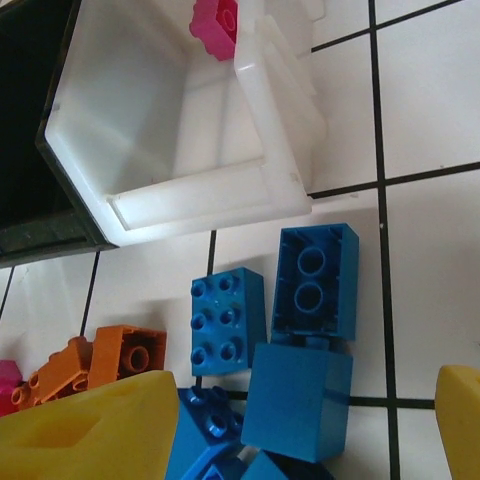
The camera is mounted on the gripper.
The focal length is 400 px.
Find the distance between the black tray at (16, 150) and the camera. approx. 11.3in
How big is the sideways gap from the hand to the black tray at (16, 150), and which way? 8.2in to the left
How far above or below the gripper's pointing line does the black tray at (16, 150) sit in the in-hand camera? 0.2in up
